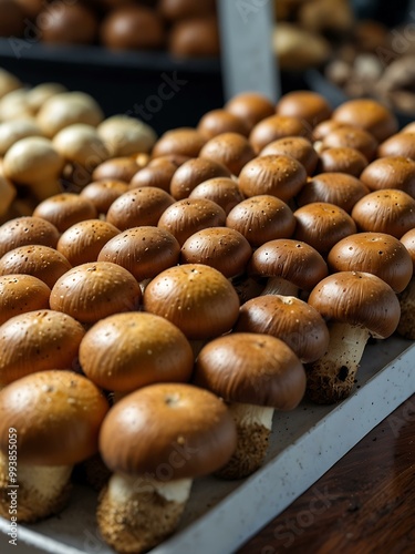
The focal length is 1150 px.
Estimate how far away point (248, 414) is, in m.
0.461
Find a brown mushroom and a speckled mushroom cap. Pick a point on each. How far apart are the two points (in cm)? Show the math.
Brown mushroom: pixel (349, 329), depth ≈ 51.0 cm
Speckled mushroom cap: pixel (168, 431), depth ≈ 41.5 cm
Difference in the image plane ≈ 8.4 cm
Depth difference = 51.0 − 41.5 = 9.5 cm
Distance = √(difference in the image plane² + depth difference²) = √(8.4² + 9.5²) = 12.7 cm
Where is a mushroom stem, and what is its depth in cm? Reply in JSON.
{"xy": [336, 365], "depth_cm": 50.7}
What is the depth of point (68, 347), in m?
0.465
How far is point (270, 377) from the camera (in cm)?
44.2
